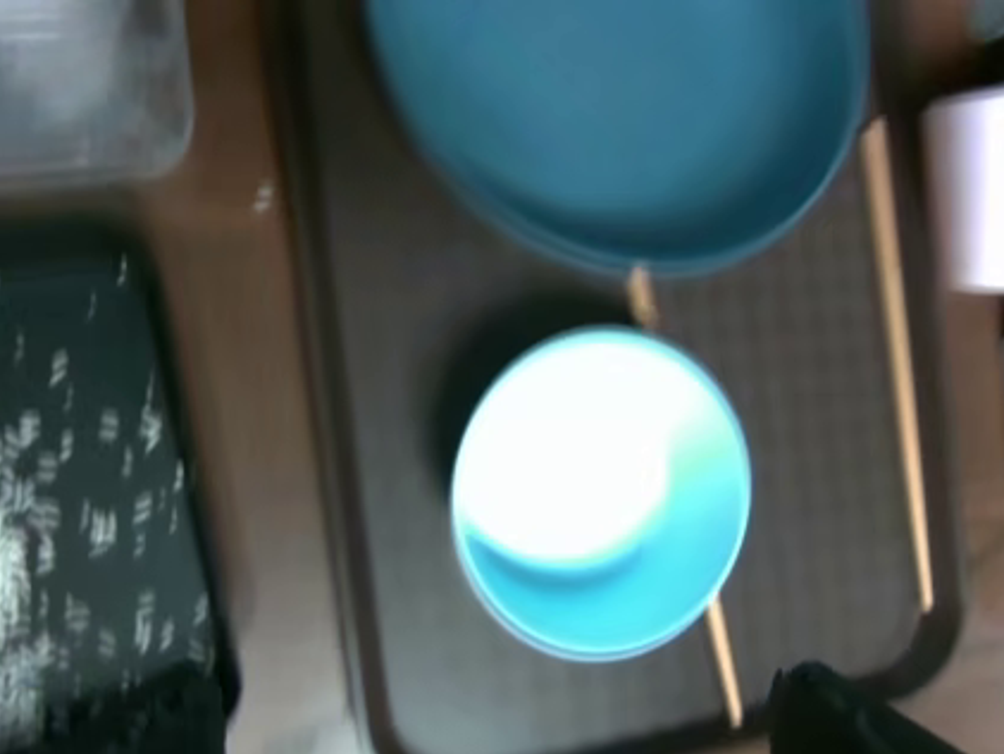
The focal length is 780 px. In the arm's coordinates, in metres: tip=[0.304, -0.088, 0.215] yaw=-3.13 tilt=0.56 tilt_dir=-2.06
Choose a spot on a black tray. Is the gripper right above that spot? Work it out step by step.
Black tray: pixel (502, 724)
Spot straight below the gripper: (331, 528)
Gap right in the picture: about 0.073 m
Gap up in the picture: about -0.084 m
Picture right, in the arm's axes = (cos(yaw), sin(yaw)) = (cos(-3.13), sin(-3.13)) = (-1.000, -0.012)
Picture up, in the arm's axes = (-sin(yaw), cos(yaw)) = (0.012, -1.000)
Move = gap right * picture right + gap up * picture up = 0.073 * (-1.000, -0.012) + (-0.084) * (0.012, -1.000) = (-0.074, 0.083) m
Goal = tip + move = (0.304, -0.088) + (-0.074, 0.083) = (0.230, -0.005) m
Distance to move = sqrt((-0.074)^2 + 0.083^2) = 0.111 m
Lined up (within 0.02 m)? 0.111 >= 0.02, so no
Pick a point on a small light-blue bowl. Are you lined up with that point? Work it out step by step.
Small light-blue bowl: pixel (602, 476)
Spot straight below the gripper: (331, 528)
Gap right in the picture: about 0.115 m
Gap up in the picture: about 0.021 m
Picture right, in the arm's axes = (cos(yaw), sin(yaw)) = (cos(-3.13), sin(-3.13)) = (-1.000, -0.012)
Picture up, in the arm's axes = (-sin(yaw), cos(yaw)) = (0.012, -1.000)
Move = gap right * picture right + gap up * picture up = 0.115 * (-1.000, -0.012) + 0.021 * (0.012, -1.000) = (-0.115, -0.022) m
Goal = tip + move = (0.304, -0.088) + (-0.115, -0.022) = (0.189, -0.110) m
Distance to move = sqrt((-0.115)^2 + (-0.022)^2) = 0.117 m
Lined up (within 0.02 m)? 0.117 >= 0.02, so no
